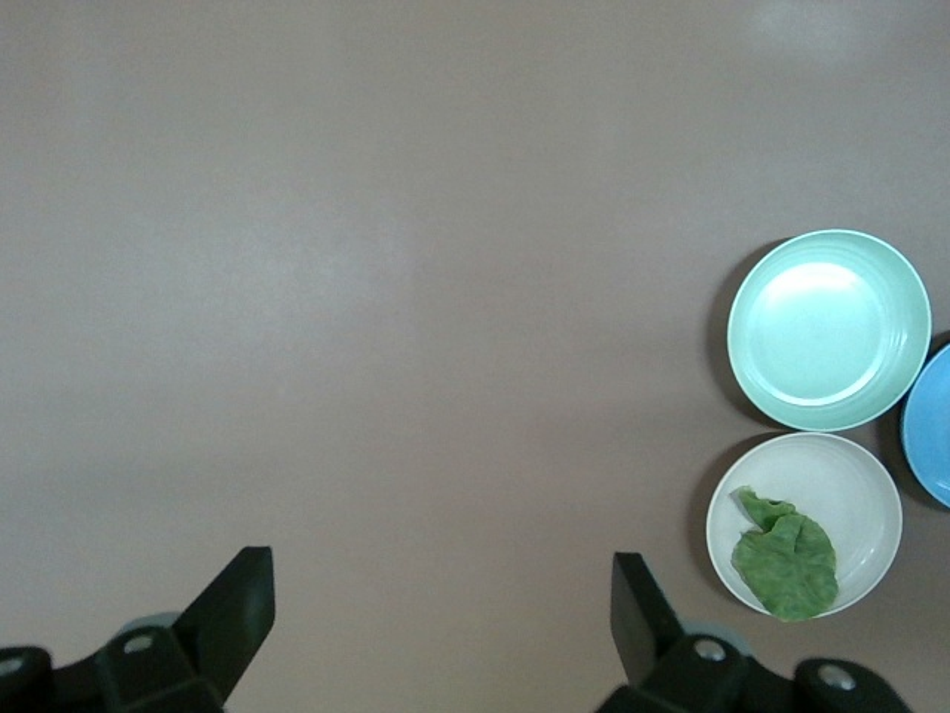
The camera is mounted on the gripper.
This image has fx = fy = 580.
**Question:** With sorted(objs, key=lambda o: -o.x), would the lettuce appear before or after a detection at the image's centre column?
**Answer:** before

**Question:** Which side edge of the image is the lettuce close to, right or left?
**Answer:** right

